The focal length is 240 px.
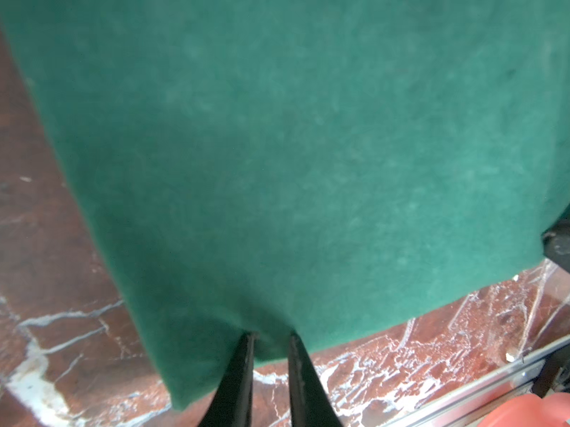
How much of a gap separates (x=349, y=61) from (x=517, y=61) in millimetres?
55

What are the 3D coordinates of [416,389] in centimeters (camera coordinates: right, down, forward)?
(9.3, 11.7, 17.7)

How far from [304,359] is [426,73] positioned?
0.087 metres

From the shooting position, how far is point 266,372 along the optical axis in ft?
0.373

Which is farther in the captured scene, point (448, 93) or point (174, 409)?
point (174, 409)

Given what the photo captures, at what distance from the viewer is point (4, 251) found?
0.060 m

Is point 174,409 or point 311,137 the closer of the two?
point 311,137

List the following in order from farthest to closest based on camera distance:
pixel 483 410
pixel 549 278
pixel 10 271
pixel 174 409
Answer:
1. pixel 483 410
2. pixel 549 278
3. pixel 174 409
4. pixel 10 271

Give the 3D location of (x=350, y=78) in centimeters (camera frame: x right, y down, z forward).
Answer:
(1.7, -3.3, 6.3)

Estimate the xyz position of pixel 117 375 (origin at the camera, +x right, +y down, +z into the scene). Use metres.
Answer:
(-0.062, 0.056, 0.085)

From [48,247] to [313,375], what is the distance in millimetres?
84

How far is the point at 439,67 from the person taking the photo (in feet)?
0.223

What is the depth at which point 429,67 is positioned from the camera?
6.7 cm

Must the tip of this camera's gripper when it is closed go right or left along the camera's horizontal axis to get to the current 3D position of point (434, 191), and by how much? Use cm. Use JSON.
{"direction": "right", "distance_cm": 5.6}

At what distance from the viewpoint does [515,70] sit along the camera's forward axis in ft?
0.250

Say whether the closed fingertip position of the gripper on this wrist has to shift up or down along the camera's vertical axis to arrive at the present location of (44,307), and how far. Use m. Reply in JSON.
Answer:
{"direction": "up", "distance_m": 0.024}

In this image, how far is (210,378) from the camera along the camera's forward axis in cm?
9.5

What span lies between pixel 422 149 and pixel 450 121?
0.036 ft

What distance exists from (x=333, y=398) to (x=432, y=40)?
16.4cm

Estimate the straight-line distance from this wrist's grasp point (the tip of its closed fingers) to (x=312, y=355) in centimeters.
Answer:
3.8

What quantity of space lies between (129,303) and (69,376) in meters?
0.035

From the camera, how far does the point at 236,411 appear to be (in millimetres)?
60

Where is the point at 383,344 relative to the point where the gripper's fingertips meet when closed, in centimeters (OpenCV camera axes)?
(6.3, 2.0, 4.8)

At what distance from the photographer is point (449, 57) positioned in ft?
0.223

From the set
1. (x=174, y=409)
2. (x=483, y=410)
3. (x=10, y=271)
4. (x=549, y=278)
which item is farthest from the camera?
(x=483, y=410)

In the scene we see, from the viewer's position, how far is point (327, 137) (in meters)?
0.067
